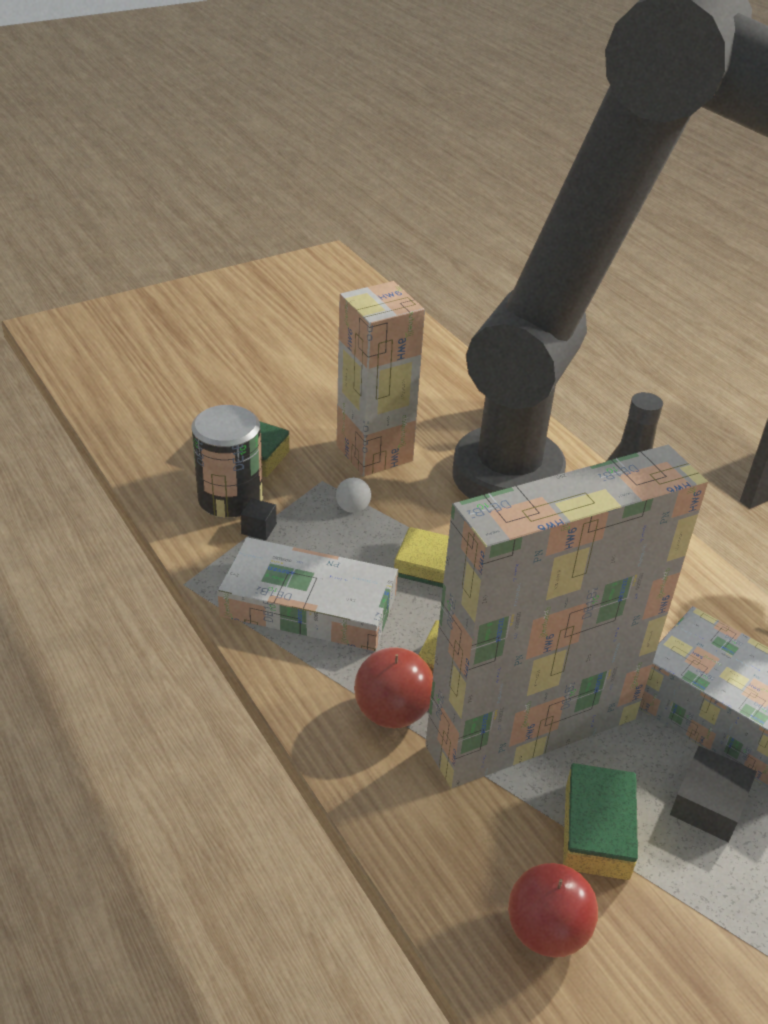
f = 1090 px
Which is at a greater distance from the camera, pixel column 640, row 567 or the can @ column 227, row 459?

The can @ column 227, row 459, I'd say.

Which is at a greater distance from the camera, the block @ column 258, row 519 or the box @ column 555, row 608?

The block, I'd say.

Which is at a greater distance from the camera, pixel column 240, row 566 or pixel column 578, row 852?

Pixel column 240, row 566, I'd say.

